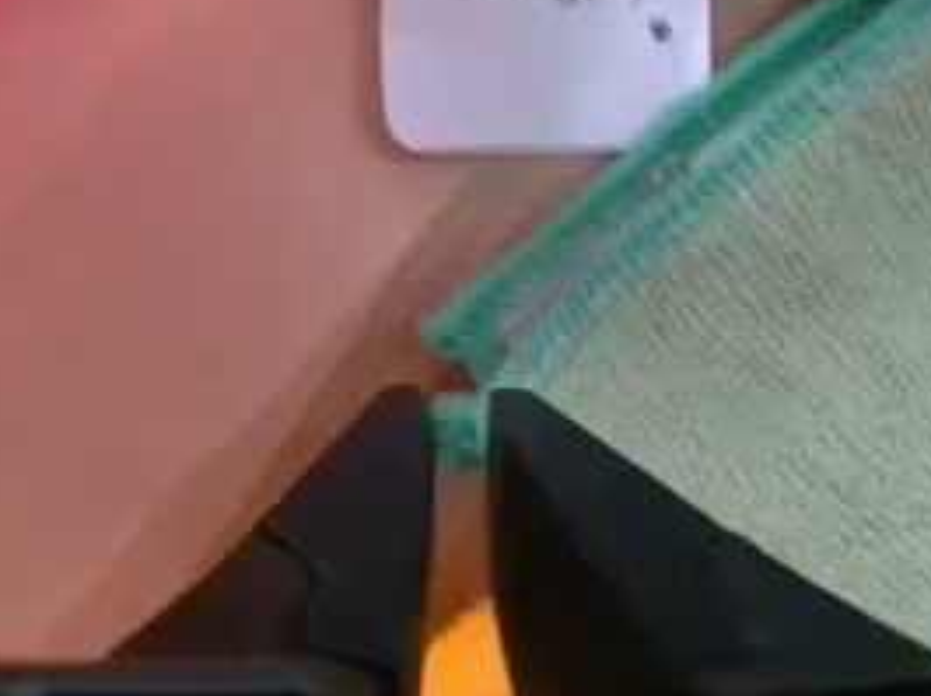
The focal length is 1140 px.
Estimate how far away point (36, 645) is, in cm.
15.6
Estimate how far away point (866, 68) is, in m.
0.157
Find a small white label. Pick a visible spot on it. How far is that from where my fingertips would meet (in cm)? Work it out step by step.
Where the fingertips would meet: at (476, 446), depth: about 11.0 cm
Small white label: at (547, 22), depth: about 16.6 cm
Ahead = object depth - fingertip depth = 16.6 - 11.0 = 5.6 cm
Right of the fingertips: about 1.6 cm
Down from the fingertips: about -5.2 cm
Straight-line distance = sqrt(ahead^2 + right^2 + down^2) = sqrt(5.6^2 + 1.6^2 + (-5.2)^2) = 7.8 cm
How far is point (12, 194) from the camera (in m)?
0.152
